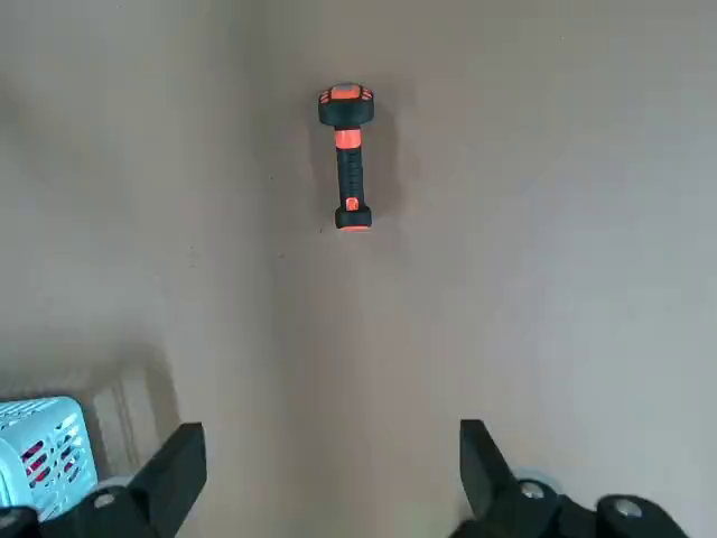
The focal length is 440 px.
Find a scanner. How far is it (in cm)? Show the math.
Pixel: (347, 154)
Endpoints: (345, 83), (345, 229)
Span in pixels = 229 − 83 = 146 px
Physical span ≈ 18.0 cm
Distance from the camera = focal length × physical span ÷ span in pixels = 440 × 18.0 ÷ 146 = 54.2 cm
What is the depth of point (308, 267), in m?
0.636
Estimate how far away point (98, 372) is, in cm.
67.1
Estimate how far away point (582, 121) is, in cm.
59.2
